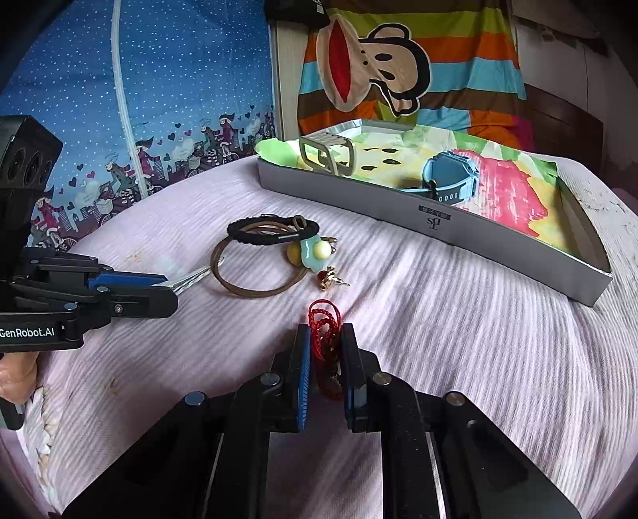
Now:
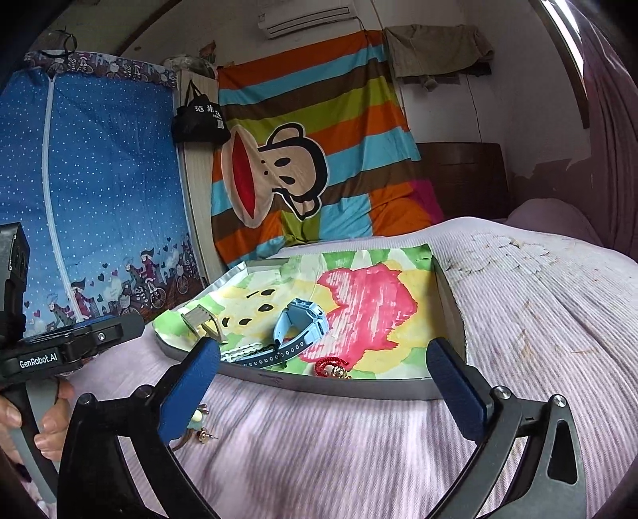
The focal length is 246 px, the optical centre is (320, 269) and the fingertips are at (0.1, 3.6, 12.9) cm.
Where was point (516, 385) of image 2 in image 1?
[633, 318]
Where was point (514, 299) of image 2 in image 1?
[625, 248]
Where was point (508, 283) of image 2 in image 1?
[619, 234]
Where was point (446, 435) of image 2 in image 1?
[596, 337]
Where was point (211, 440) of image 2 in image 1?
[339, 286]
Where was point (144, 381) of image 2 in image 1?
[232, 210]
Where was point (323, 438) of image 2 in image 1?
[496, 304]
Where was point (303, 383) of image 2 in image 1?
[467, 233]
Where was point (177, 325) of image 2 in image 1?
[284, 156]
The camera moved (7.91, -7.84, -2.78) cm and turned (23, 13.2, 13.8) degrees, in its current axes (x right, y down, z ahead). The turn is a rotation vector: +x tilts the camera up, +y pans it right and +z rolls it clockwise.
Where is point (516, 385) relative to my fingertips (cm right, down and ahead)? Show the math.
In image 1: (633, 318)
Lens distortion: too large to triangulate
Depth ≈ 12.9 cm
Right of the camera ≈ 15.3 cm
Down from the camera ≈ 9.1 cm
Offset = (right, down, depth) - fingertips = (15.3, 9.1, 12.9) - (0.1, 3.6, 12.9) = (15.2, 5.5, 0.0) cm
Between the fingers? no
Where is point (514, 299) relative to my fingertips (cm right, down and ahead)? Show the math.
In image 1: (625, 248)
Lens distortion: too large to triangulate
Depth ≈ 21.7 cm
Right of the camera ≈ 22.4 cm
Down from the camera ≈ 3.5 cm
Offset = (right, down, depth) - fingertips = (22.4, 3.5, 21.7) - (0.1, 3.6, 12.9) = (22.3, -0.1, 8.8) cm
Between the fingers? no
